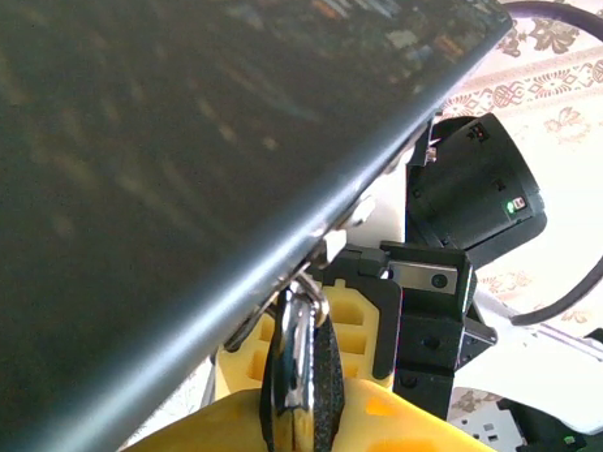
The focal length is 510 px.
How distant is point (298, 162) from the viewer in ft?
0.198

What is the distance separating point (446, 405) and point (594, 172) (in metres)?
0.672

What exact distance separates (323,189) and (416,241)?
0.201 m

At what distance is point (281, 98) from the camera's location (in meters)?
0.064

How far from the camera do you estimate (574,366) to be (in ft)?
1.196

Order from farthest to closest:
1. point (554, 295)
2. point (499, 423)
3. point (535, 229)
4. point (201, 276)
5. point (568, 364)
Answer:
point (554, 295) → point (499, 423) → point (568, 364) → point (535, 229) → point (201, 276)

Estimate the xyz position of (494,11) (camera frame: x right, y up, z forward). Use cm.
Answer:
(4.1, 4.6, 11.0)

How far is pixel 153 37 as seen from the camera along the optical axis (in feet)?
0.196

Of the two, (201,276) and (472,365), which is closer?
(201,276)

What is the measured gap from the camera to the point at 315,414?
7.6cm

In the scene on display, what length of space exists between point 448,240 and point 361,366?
0.125 meters

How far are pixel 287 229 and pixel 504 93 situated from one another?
72.6 cm

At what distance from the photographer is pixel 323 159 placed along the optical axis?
0.205 feet

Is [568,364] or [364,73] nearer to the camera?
[364,73]

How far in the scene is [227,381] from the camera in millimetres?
139

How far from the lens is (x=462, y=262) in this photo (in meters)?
0.191

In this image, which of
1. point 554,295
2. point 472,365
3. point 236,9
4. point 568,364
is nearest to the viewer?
point 236,9

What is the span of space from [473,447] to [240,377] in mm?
83

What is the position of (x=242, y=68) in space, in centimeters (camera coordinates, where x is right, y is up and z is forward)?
(-0.7, 2.0, 6.4)

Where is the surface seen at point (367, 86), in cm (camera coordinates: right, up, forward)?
(1.0, 2.0, 7.4)

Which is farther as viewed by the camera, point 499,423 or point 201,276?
point 499,423

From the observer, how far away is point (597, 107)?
0.706 m
